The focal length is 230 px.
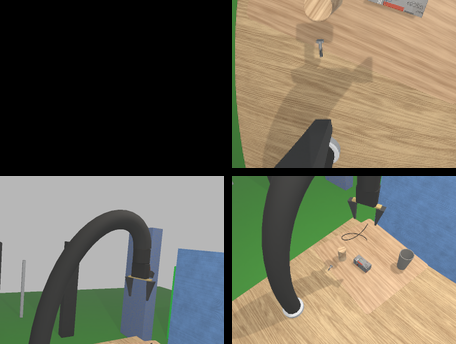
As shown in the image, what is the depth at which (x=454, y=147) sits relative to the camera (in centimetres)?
48.7

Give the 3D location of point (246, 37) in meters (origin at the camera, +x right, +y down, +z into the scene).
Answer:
(-0.199, -0.090, 0.441)

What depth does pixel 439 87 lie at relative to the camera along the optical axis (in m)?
0.42

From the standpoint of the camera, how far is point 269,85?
48.5 centimetres

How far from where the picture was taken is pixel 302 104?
0.49 metres

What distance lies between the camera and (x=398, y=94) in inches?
17.43

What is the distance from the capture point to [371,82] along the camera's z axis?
44.1 centimetres

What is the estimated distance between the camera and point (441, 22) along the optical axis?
36.0cm

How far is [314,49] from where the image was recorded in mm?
427

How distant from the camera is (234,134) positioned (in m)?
1.74
